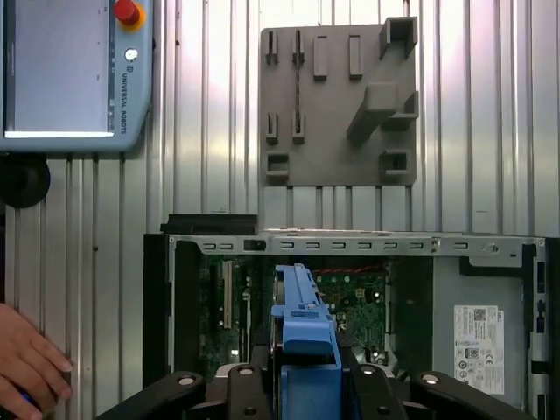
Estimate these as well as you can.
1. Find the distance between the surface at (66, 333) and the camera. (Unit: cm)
roughly 49.7 cm
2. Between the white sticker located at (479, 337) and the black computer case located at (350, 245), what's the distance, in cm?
roughly 14.2 cm
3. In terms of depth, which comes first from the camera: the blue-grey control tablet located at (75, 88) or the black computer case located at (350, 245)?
the black computer case
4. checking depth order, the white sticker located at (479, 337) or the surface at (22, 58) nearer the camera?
the white sticker located at (479, 337)
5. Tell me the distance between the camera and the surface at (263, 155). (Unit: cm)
roughly 46.9 cm
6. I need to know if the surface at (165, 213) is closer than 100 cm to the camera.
yes
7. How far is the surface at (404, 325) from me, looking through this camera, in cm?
roughly 39.8 cm
